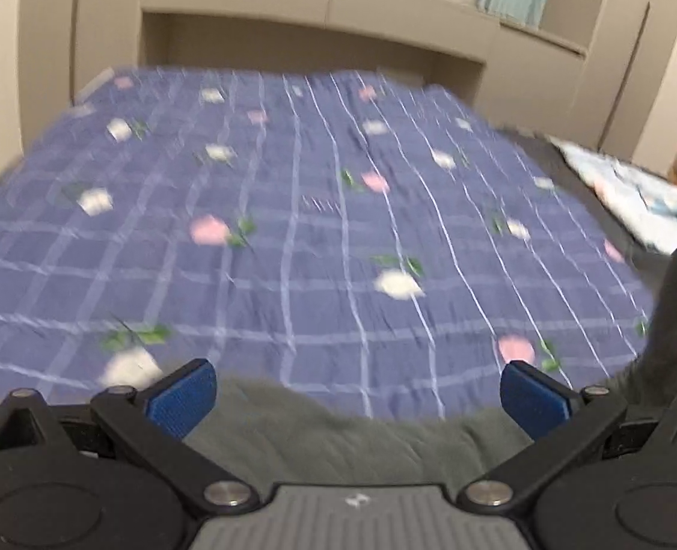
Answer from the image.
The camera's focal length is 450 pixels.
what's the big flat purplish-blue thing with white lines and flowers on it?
it's a bedspread or sheet spread over a bed.
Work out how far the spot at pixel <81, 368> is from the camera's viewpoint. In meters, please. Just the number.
0.31
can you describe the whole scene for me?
a gripper with black arms and blue pads is at the bottom of the view, facing a bed in what looks like a bedroom. the bed has a purplish-blue cover with white lines and pink and white flowers, and there's grey fabric at the near edge. beige cabinets or panels surround the far end, and a pale patterned cloth lies off to the right.
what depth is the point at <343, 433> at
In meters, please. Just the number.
0.28
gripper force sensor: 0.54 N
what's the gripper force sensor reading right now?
it's reading 0.54 N.
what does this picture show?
it shows a bed with a floral checked cover, seen from just behind a gripper with two blue-padded fingers.
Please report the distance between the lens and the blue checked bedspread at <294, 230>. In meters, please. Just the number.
0.53
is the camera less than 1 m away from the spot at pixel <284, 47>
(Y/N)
N
